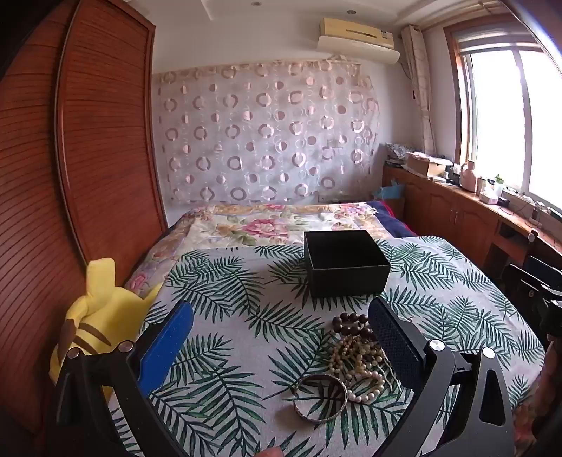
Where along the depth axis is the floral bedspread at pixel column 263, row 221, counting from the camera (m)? 1.352
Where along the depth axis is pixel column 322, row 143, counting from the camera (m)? 1.995
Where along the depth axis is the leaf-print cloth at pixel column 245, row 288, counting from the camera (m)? 0.360
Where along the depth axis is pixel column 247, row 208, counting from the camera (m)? 1.482
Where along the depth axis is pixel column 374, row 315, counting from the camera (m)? 0.100
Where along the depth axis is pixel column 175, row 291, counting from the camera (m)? 0.348
